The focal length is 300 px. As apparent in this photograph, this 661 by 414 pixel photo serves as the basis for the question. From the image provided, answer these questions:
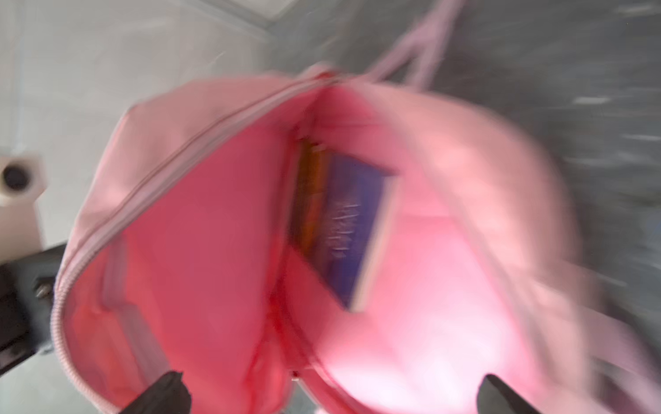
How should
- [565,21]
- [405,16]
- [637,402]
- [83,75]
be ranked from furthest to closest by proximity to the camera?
[83,75]
[405,16]
[565,21]
[637,402]

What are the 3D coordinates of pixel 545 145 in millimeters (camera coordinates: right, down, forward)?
(162, -43, 224)

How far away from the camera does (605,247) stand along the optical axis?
19.1cm

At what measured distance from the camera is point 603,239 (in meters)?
0.192

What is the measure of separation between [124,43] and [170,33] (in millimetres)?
91

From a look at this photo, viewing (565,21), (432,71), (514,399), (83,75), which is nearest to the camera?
(514,399)

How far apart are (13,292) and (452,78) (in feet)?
1.278

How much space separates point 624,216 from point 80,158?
2.631ft

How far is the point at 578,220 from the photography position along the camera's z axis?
20.4 cm

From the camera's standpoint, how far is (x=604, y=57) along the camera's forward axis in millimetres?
201

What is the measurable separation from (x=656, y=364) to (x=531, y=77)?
0.640 ft

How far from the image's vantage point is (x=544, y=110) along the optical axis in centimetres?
22.7

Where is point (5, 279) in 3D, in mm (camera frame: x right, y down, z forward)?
(-218, 46, 200)

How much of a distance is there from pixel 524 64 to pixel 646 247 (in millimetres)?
149

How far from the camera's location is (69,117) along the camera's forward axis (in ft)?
1.909

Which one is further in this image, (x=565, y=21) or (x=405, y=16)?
(x=405, y=16)

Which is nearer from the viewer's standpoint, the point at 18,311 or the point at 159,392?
the point at 159,392

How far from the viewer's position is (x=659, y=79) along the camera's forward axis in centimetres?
17.9

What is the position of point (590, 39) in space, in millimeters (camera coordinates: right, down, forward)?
(180, -108, 208)

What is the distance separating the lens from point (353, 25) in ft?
1.439

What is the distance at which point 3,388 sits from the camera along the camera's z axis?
55.7cm

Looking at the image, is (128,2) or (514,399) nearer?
(514,399)

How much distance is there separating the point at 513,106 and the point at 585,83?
47 mm
